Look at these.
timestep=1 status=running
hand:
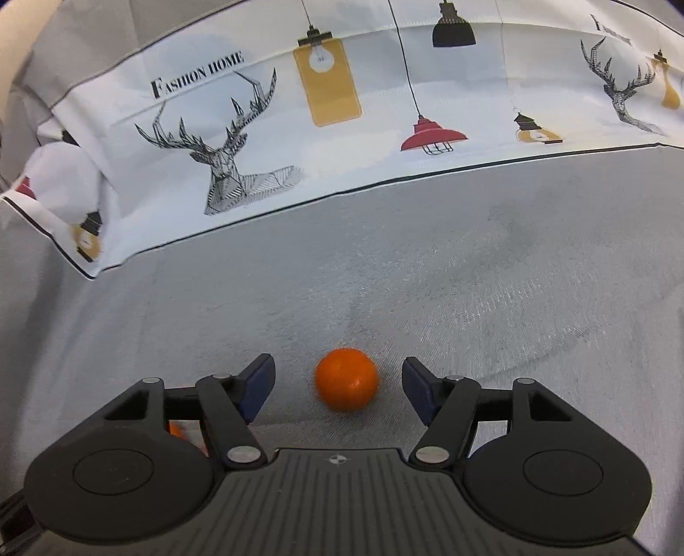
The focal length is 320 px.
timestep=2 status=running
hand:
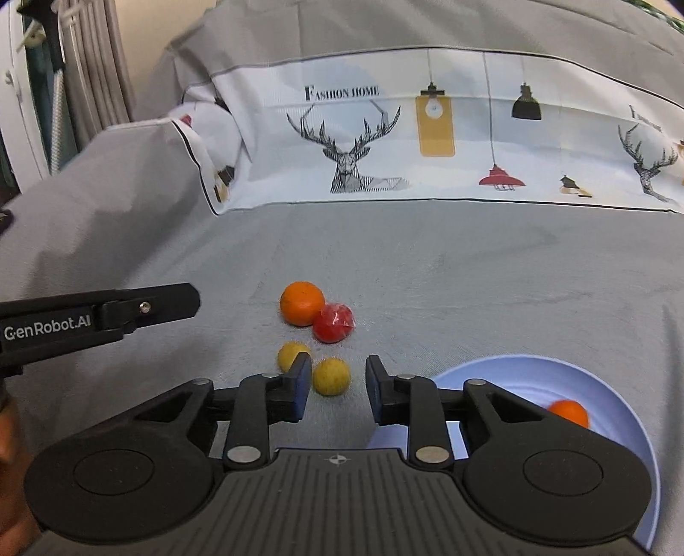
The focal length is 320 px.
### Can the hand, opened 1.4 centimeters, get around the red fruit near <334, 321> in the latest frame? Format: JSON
{"answer": false}

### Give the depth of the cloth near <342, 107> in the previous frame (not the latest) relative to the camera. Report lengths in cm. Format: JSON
{"answer_cm": 34.9}

